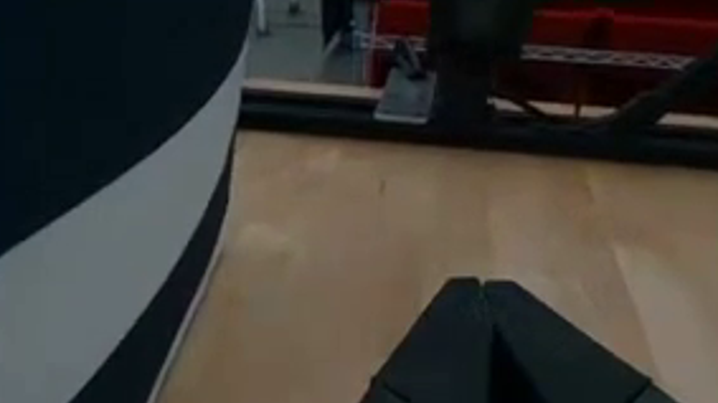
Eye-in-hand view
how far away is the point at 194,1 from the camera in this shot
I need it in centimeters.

~26.9 cm

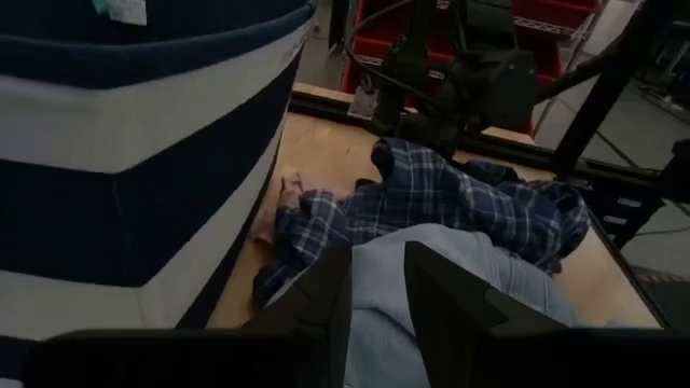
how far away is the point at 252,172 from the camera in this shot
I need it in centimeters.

~25.5 cm

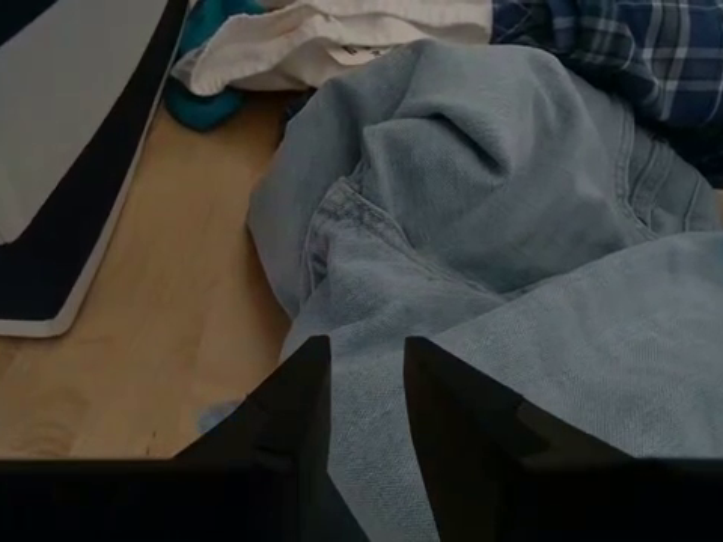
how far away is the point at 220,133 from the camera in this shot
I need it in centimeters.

~35.1 cm

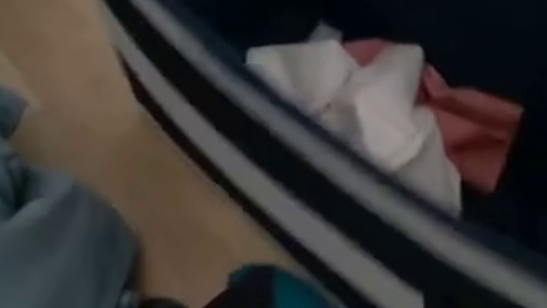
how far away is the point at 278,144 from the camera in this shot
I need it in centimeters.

~26.3 cm

